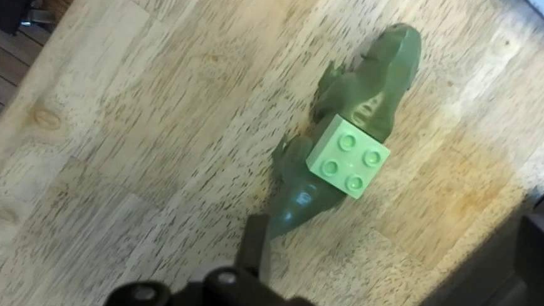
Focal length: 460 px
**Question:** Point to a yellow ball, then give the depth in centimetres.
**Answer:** no yellow ball in view

**Question:** how far away is the surface at (x=251, y=295) from the camera in this shot
Give it in centimetres. Digits only.
**Answer:** 10.7

**Question:** Point to the dinosaur toy, then give the depth in centimetres.
**Answer:** (x=371, y=88), 24.8 centimeters

**Question:** Which of the green building block and the surface at (x=308, y=19) is the camera farther from?
**Answer:** surface at (x=308, y=19)

**Question:** In this photo, does the surface at (x=382, y=70) lie less than 40 centimeters from the point the shot was taken from?
**Answer:** yes

